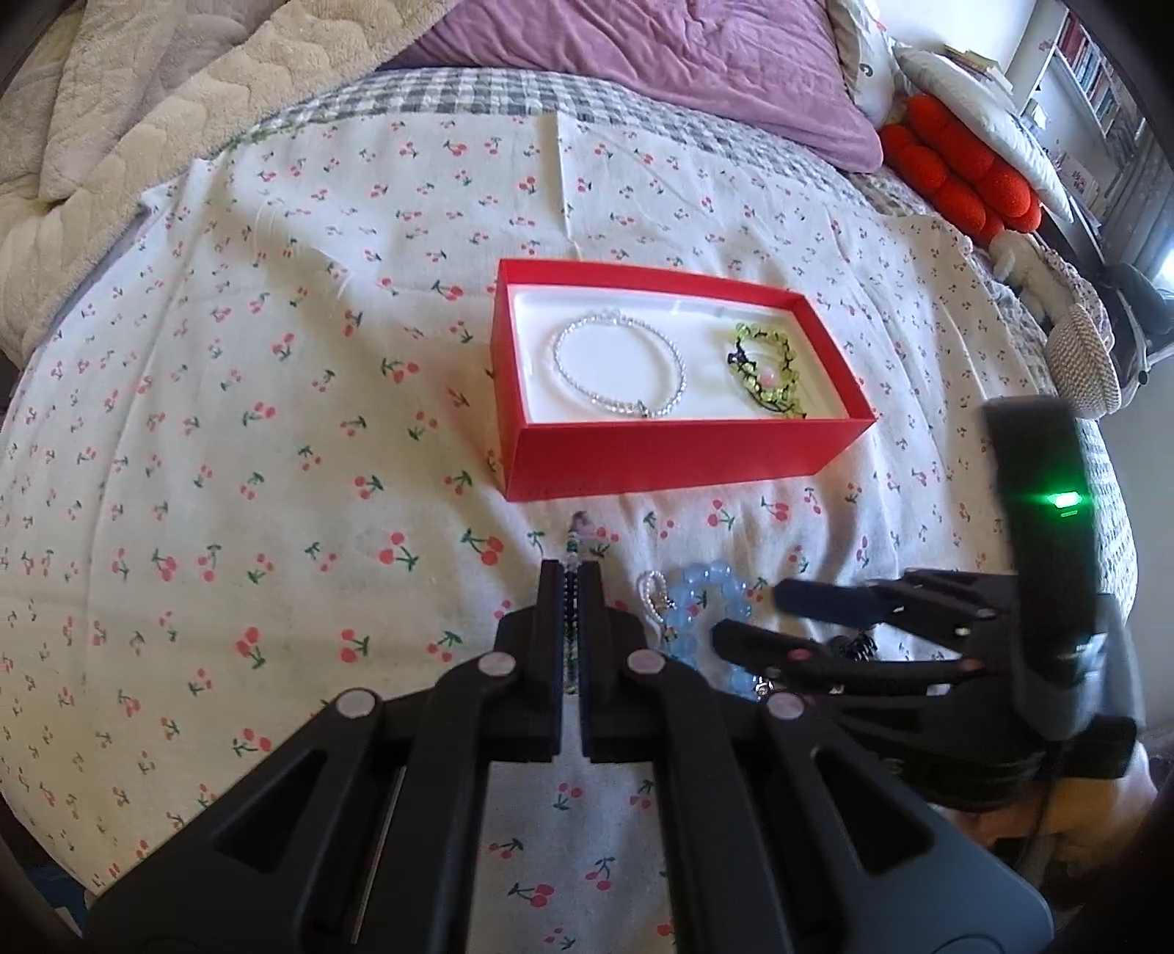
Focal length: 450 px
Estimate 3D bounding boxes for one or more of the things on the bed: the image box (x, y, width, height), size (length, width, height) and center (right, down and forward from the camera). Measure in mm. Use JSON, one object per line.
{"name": "red box", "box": [490, 259, 385, 242], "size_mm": [186, 103, 48], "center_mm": [51, -49, 208]}

